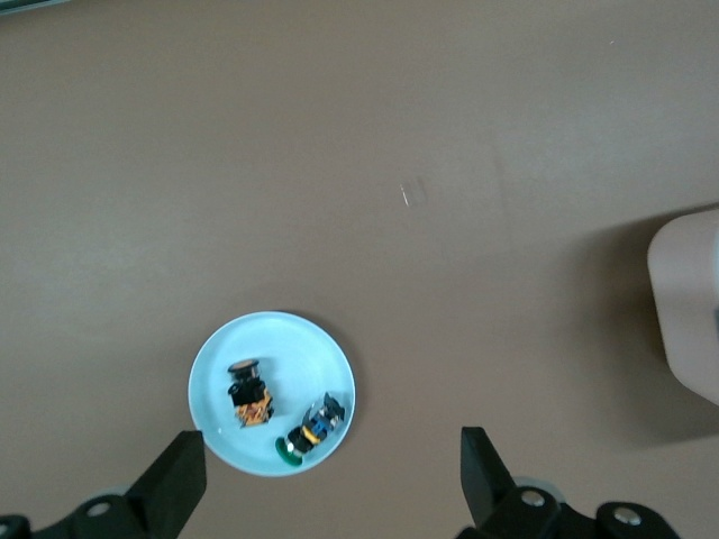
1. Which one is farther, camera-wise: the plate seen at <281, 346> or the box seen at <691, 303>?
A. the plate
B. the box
A
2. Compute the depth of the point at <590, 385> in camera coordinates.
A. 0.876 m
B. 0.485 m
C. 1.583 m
B
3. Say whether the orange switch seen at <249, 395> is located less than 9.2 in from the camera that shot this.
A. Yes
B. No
B
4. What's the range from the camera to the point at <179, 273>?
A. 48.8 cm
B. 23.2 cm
A
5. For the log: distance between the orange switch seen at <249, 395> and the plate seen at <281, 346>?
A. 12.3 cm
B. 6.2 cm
B
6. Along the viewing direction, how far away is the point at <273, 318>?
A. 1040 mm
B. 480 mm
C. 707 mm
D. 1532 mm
B
